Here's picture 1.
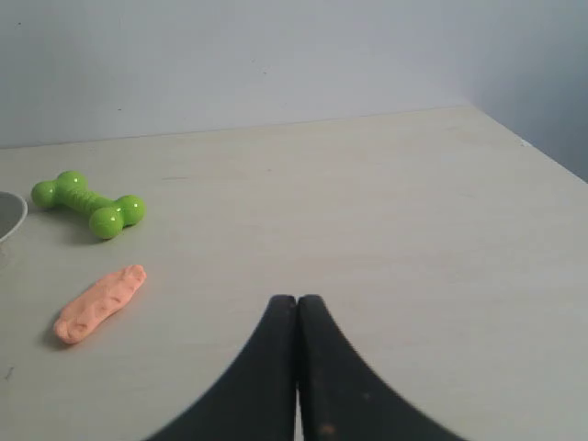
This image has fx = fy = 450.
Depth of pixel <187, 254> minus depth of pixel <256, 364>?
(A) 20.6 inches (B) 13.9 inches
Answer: B
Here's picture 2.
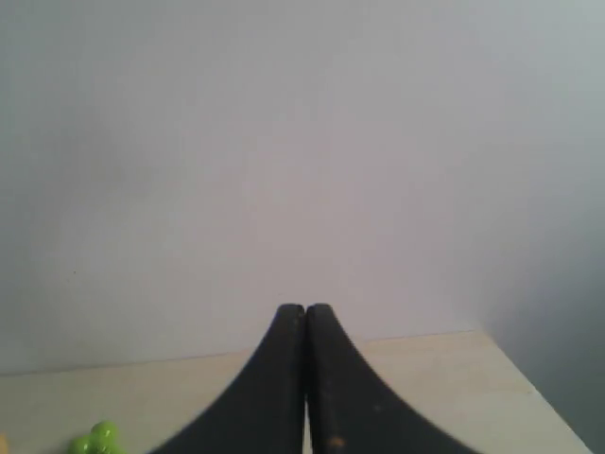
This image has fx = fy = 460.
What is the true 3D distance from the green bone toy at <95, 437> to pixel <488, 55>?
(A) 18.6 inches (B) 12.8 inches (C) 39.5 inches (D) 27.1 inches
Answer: D
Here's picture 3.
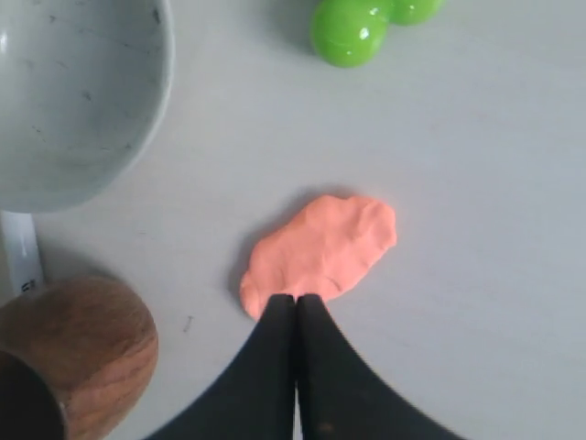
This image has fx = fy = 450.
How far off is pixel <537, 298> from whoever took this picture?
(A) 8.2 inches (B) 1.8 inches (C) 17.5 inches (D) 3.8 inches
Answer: A
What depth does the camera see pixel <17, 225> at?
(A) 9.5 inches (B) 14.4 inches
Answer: A
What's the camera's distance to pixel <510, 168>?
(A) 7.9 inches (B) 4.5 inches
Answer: A
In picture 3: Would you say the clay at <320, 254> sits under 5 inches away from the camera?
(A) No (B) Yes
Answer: A
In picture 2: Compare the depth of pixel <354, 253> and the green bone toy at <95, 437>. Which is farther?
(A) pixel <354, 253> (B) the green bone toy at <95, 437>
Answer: A
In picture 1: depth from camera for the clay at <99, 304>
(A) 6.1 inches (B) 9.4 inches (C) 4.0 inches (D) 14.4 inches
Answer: D
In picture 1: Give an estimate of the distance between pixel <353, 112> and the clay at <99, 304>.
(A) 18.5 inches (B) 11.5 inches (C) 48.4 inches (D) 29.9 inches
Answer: A
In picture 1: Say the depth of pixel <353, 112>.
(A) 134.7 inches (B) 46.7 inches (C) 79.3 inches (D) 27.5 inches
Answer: D
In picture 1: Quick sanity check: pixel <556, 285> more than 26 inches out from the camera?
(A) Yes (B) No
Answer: B
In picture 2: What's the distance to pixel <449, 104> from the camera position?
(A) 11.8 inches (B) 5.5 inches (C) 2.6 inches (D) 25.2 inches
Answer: D
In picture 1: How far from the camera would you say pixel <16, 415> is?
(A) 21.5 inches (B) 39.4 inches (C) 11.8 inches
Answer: C
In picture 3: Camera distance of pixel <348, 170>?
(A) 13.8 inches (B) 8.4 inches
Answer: B
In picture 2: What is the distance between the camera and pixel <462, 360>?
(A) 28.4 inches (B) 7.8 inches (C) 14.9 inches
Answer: A
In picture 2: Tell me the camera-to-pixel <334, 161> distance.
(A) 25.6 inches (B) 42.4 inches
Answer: A
